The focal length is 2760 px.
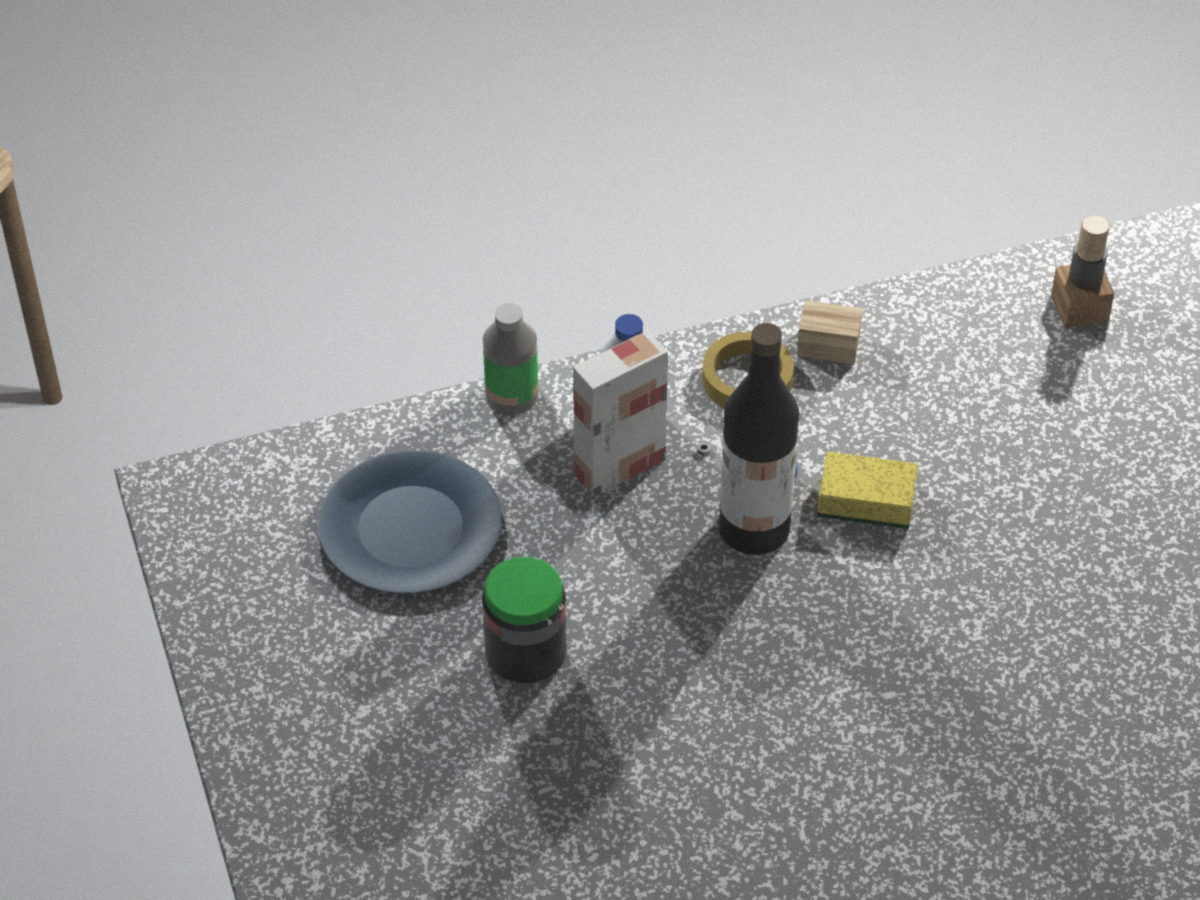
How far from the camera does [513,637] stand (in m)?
2.736

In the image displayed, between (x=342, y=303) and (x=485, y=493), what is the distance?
1.145 meters

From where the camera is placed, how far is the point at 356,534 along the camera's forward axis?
2.920 meters

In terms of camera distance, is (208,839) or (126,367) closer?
(208,839)

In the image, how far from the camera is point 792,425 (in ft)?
9.101

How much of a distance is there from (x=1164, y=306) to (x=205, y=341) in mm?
1477

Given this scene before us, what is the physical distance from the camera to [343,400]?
390.9cm

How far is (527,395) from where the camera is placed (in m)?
3.021

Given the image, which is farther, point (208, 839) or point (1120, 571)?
point (208, 839)

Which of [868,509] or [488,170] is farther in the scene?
[488,170]

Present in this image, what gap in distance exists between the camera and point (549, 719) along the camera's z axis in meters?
2.771

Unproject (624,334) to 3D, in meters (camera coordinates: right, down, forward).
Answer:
(0.026, -0.122, 2.918)

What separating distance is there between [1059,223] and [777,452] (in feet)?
4.864

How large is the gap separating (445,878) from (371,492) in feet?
1.594

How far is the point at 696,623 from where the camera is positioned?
2.849 m

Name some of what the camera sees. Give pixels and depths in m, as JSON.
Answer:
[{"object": "cylinder", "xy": [1093, 238], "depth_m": 3.032}, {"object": "bottle", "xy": [510, 362], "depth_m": 2.971}]

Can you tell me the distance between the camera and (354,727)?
2.765 meters

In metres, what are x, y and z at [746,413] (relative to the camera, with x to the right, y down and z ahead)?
(0.146, -0.036, 2.758)
